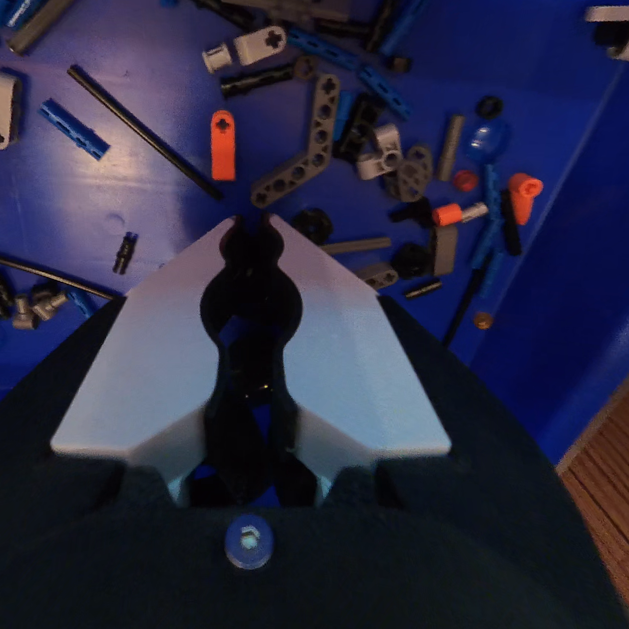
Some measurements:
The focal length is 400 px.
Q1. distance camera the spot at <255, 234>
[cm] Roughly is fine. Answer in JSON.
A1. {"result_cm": 16}

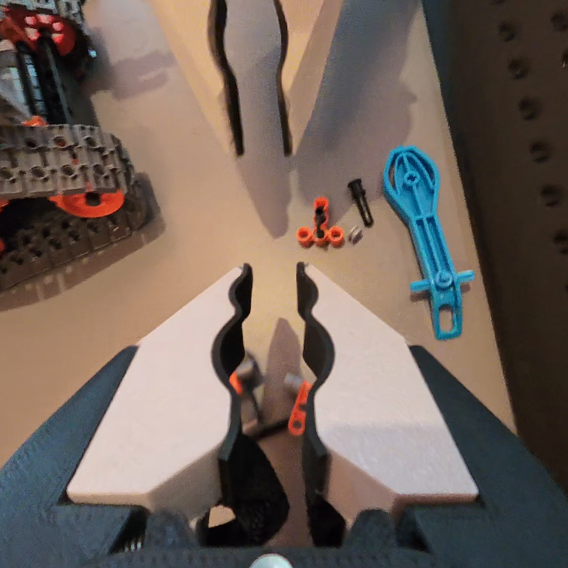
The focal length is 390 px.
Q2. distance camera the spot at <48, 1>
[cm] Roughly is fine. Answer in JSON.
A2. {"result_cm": 22}

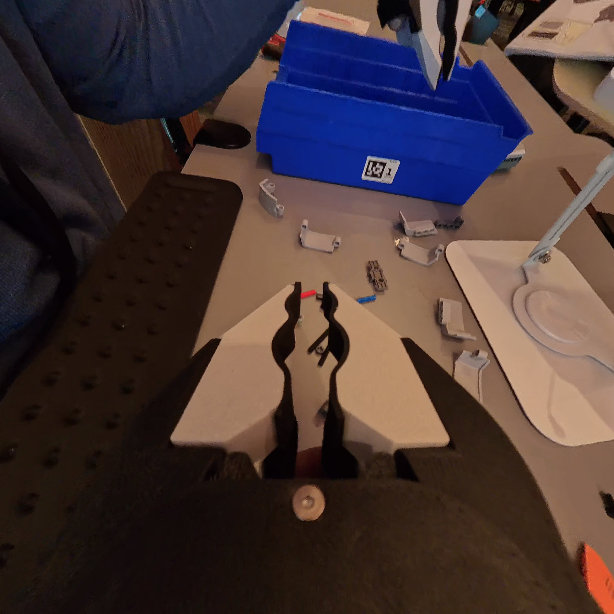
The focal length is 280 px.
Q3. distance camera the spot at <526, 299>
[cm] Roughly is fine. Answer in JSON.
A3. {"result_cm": 29}

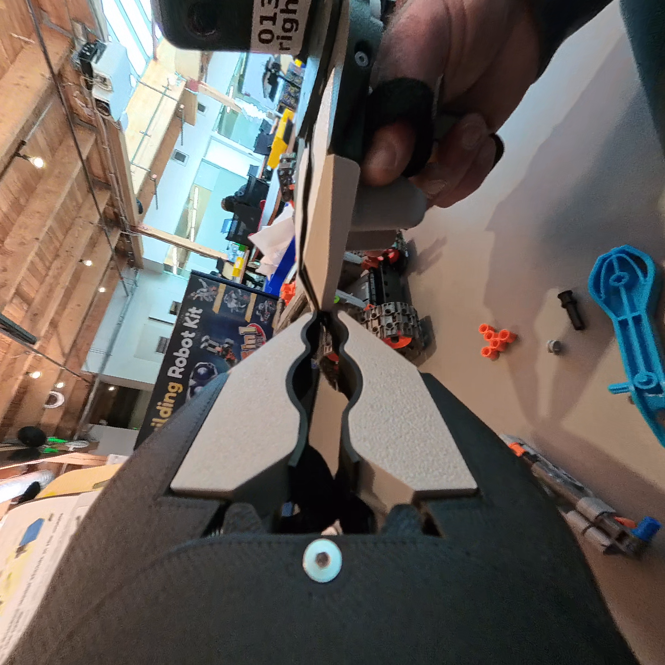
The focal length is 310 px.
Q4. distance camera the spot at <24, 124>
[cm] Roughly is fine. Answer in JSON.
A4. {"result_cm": 317}

